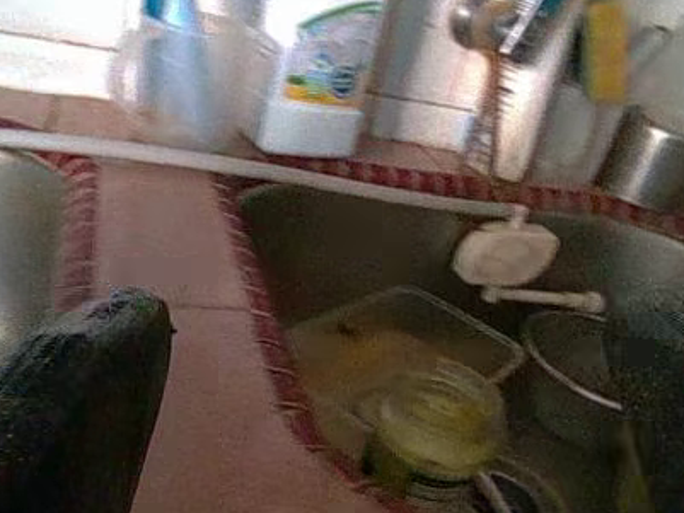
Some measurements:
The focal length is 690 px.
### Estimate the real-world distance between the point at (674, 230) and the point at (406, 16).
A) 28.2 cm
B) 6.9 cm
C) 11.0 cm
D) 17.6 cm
A)

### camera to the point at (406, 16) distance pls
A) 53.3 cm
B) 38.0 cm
A)

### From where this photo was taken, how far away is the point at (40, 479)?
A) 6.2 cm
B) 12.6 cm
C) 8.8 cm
A)

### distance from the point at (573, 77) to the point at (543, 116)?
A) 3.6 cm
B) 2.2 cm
A)

